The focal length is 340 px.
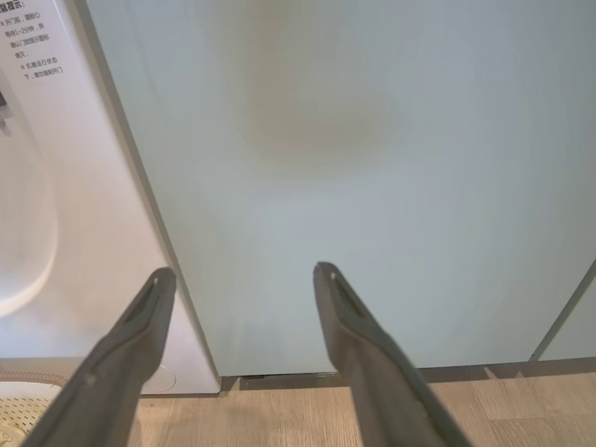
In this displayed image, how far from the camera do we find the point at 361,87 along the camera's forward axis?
23.9cm

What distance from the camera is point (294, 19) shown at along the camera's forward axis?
0.686 feet

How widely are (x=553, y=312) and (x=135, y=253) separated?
0.460m

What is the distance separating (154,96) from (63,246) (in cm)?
18.5

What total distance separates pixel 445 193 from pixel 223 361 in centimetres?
33.0

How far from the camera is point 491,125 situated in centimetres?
26.5

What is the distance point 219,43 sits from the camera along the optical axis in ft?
0.693

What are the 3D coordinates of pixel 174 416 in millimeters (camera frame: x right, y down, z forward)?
(-190, 302, 490)

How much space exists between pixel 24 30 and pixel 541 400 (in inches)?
28.57

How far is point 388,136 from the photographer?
0.861 feet

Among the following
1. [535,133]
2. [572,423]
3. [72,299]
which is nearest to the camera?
[535,133]

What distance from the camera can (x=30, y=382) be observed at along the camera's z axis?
38.6cm

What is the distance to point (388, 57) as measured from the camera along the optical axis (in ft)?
0.751

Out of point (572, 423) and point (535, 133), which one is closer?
point (535, 133)

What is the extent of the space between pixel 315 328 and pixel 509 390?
1.124 ft

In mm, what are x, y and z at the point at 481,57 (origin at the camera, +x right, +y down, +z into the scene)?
(118, -107, 235)

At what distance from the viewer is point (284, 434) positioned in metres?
0.474

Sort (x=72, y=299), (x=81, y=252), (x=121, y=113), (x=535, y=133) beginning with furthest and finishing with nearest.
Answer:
(x=72, y=299) > (x=81, y=252) > (x=535, y=133) > (x=121, y=113)

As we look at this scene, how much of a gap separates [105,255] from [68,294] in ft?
0.277

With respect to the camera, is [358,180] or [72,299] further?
[72,299]

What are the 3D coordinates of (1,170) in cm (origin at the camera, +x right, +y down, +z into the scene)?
(-26.8, -4.9, 26.5)

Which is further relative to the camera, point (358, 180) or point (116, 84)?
point (358, 180)

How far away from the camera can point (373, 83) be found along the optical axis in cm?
23.8
